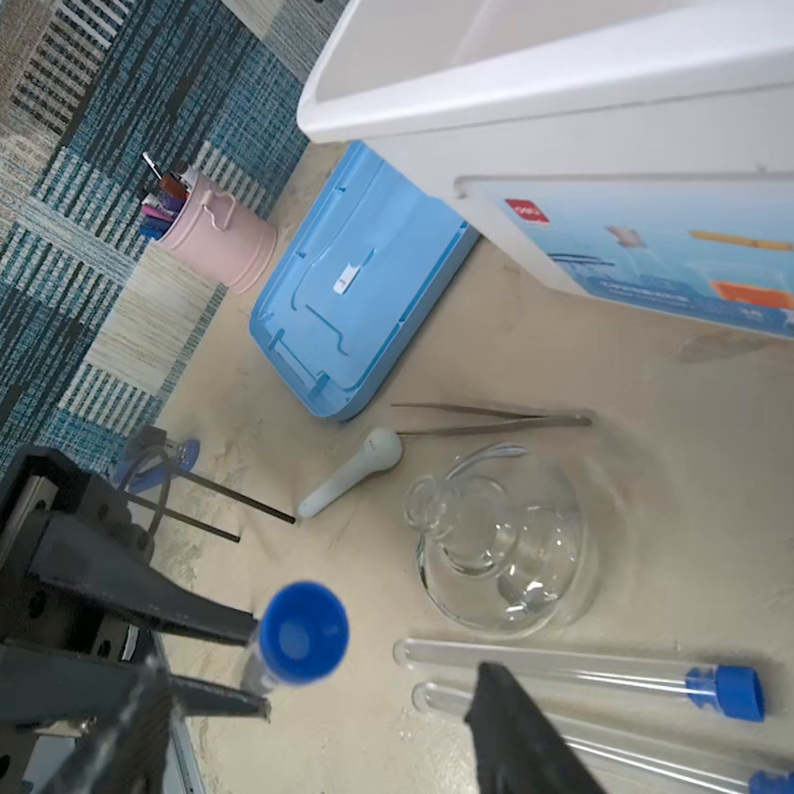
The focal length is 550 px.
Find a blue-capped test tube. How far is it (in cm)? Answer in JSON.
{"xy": [716, 687], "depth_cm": 18.5}
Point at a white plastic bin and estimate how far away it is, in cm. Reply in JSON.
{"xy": [738, 82], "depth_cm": 9.7}
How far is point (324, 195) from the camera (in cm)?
58.2
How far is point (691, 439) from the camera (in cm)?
23.5
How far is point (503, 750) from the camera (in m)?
0.080
